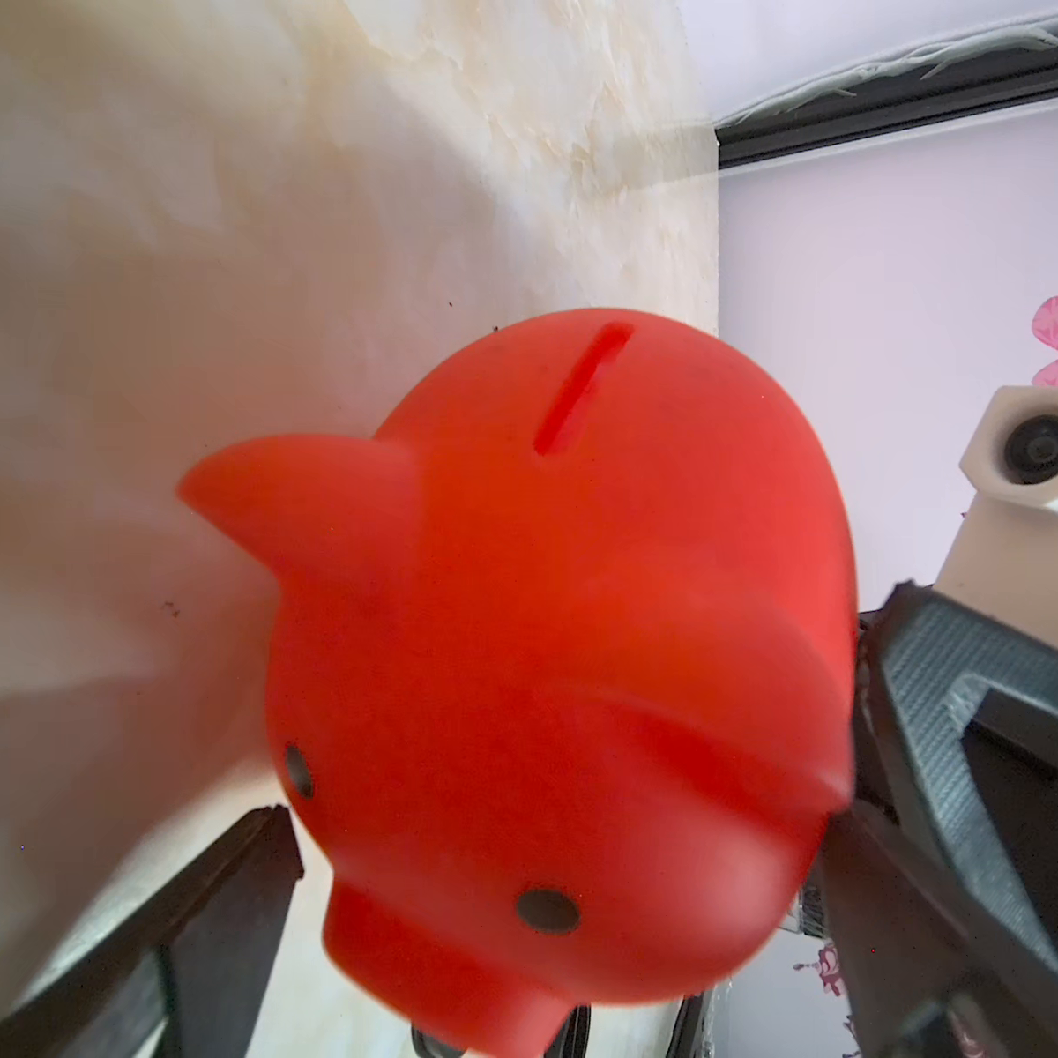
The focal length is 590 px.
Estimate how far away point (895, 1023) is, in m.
0.079
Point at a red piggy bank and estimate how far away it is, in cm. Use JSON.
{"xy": [560, 692], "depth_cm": 6.6}
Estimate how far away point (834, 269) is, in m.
0.631
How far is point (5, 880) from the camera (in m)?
0.078
